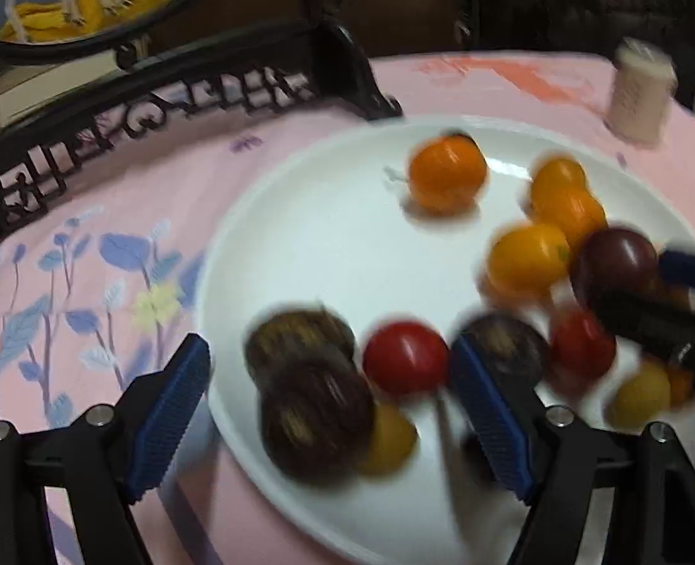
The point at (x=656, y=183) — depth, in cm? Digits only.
23.4
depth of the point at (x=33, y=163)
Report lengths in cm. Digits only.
22.4
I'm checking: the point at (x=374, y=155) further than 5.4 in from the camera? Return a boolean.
True
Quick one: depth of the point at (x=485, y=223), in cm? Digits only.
21.1
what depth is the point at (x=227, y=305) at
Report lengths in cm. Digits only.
15.4
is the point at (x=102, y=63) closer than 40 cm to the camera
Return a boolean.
False
